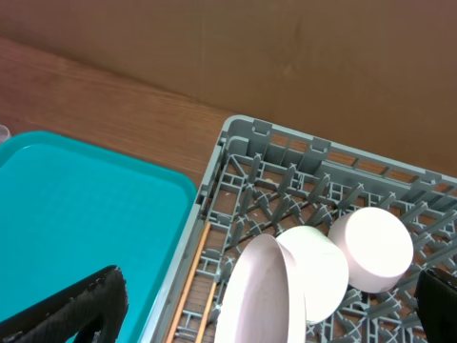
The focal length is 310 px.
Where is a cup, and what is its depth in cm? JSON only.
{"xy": [367, 233], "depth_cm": 40.7}
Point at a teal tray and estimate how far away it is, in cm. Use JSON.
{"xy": [80, 210], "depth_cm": 44.1}
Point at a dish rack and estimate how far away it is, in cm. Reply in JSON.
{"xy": [288, 180], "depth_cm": 48.5}
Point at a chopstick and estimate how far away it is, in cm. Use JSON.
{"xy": [208, 228], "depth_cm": 44.4}
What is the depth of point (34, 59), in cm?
58.6
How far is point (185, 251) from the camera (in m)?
0.344
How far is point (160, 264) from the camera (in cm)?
42.1
